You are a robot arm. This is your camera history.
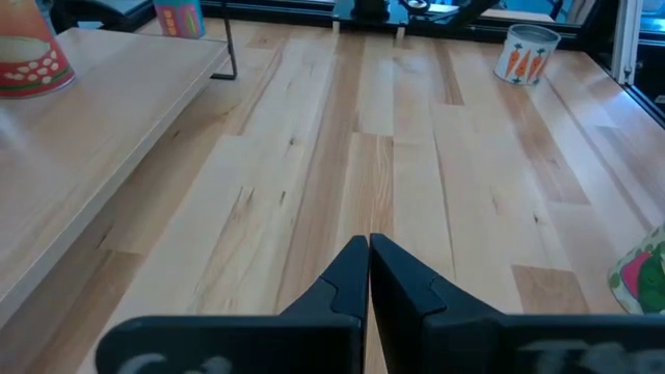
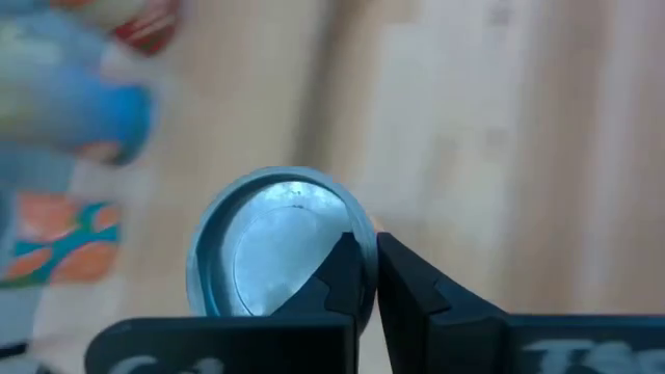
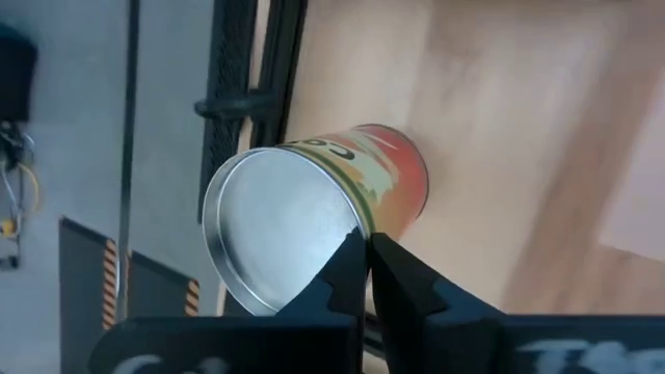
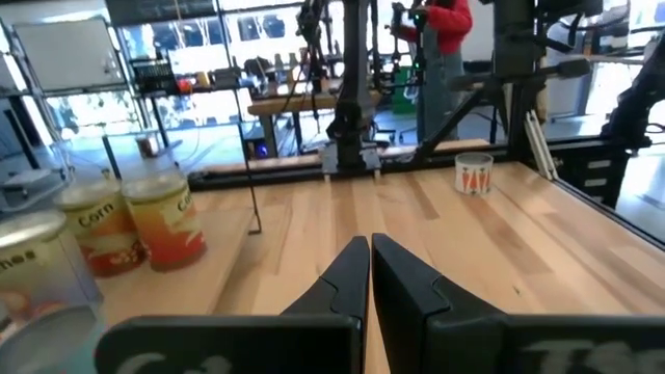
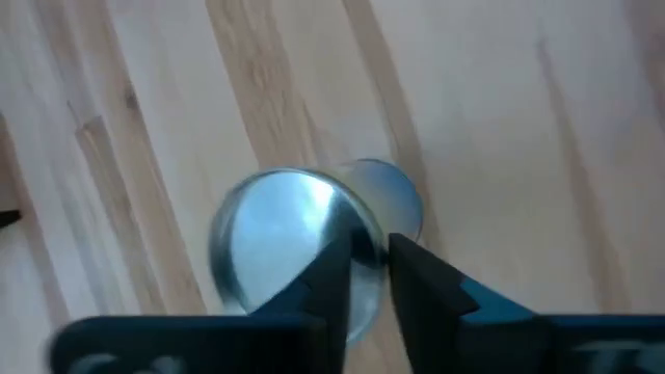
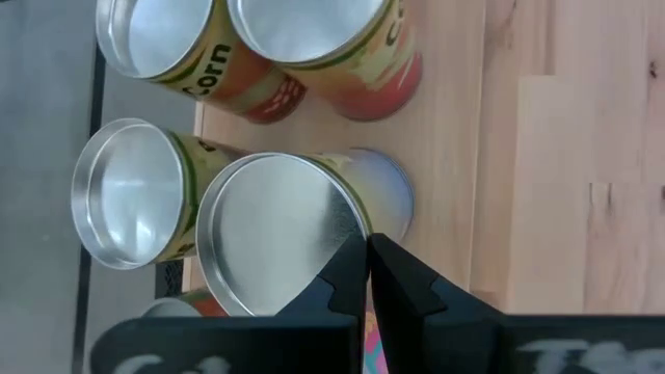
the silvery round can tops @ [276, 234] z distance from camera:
121mm
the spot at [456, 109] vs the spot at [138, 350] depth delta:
147mm
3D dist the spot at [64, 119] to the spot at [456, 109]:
1841mm
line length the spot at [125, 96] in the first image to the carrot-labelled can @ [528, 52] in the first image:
456mm
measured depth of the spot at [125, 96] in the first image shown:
295mm
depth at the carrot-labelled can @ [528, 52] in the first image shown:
421mm
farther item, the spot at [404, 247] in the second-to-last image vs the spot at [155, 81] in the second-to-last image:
the spot at [155, 81] in the second-to-last image
